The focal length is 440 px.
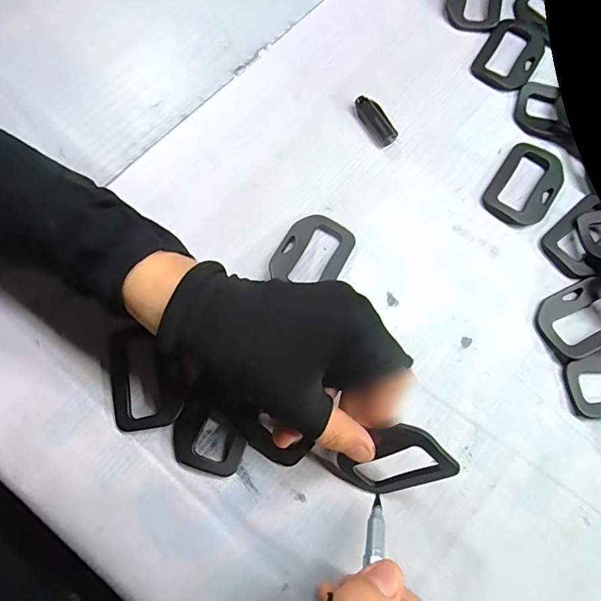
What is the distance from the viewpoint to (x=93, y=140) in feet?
0.978

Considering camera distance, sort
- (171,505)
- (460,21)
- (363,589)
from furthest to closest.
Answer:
(460,21), (171,505), (363,589)

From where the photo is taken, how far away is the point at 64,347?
26.5 cm

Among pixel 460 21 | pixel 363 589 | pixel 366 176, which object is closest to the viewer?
pixel 363 589

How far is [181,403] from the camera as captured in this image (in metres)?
0.252

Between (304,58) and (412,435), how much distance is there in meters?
0.279

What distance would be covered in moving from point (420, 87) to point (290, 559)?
32.8cm

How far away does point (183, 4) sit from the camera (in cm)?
33.7

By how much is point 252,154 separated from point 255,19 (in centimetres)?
11.7

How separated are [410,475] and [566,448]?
4.08 inches

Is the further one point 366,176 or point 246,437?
point 366,176

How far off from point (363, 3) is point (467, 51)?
0.091 metres

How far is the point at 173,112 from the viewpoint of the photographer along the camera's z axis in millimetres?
310

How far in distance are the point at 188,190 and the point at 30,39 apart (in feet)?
0.556

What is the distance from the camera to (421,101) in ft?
1.062

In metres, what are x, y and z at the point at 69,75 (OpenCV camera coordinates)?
(-0.165, -0.160, 0.311)

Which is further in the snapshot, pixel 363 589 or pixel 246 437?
pixel 246 437

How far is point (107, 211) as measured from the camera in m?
0.212

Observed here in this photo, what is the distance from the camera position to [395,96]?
0.326 metres

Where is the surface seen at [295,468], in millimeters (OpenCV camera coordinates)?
(-3, 96, 249)

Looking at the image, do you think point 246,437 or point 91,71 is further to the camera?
point 91,71

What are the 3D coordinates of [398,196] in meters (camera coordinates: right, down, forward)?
(0.067, -0.072, 0.300)

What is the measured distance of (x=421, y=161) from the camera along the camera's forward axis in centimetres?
30.7
